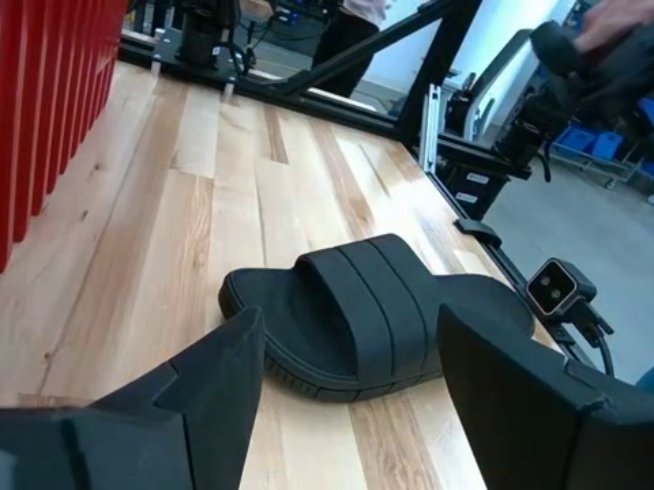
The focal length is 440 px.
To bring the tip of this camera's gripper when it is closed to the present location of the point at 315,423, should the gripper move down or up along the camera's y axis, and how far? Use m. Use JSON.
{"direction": "down", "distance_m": 0.083}

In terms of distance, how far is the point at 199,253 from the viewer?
13.25 inches

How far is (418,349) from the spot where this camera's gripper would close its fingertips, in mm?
178

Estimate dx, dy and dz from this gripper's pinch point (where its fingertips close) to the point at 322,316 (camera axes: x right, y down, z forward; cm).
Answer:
(-1.0, 2.5, 16.9)

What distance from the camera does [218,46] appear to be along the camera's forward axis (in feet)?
2.16

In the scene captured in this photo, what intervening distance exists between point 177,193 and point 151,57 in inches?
14.08

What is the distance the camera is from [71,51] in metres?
0.27

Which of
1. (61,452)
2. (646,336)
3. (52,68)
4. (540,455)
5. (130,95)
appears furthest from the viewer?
(646,336)

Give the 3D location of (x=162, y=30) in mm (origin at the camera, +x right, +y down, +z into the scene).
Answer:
(-270, -352, 715)

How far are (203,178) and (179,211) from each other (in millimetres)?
73

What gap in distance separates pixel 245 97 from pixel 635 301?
3.12 metres

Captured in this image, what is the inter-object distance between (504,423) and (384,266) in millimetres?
223

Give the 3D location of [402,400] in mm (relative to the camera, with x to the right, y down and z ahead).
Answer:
(50, 104, 293)

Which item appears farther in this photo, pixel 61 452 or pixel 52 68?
pixel 52 68

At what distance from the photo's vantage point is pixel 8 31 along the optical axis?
0.17 metres

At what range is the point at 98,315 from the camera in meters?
0.26

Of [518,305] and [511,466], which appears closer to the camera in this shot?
[511,466]

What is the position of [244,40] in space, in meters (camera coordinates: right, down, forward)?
(-0.134, -0.331, 0.709)

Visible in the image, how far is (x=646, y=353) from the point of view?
2374 mm

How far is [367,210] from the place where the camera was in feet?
1.68

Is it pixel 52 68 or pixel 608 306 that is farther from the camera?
pixel 608 306

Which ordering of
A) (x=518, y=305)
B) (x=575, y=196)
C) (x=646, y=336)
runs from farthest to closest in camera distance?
(x=575, y=196)
(x=646, y=336)
(x=518, y=305)

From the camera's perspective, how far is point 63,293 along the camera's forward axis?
258 mm

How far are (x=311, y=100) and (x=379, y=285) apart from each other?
1.750 feet

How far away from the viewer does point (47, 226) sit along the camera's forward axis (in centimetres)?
29.9

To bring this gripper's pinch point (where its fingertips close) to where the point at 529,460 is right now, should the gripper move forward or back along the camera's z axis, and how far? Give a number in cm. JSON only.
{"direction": "back", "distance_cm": 4.0}

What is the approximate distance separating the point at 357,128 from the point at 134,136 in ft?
1.36
